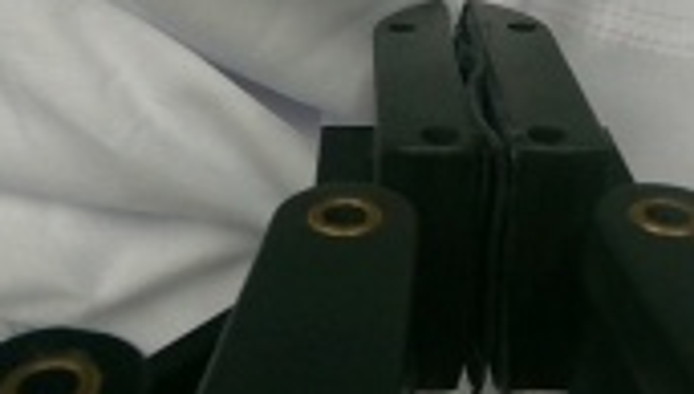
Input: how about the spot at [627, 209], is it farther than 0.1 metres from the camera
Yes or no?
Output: No.
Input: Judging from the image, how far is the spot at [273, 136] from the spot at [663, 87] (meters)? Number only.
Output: 0.054
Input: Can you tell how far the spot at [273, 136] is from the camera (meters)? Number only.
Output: 0.098
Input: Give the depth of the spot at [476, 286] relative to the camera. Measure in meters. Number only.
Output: 0.083
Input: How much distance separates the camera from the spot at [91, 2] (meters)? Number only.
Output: 0.102
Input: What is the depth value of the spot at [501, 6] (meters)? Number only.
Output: 0.101
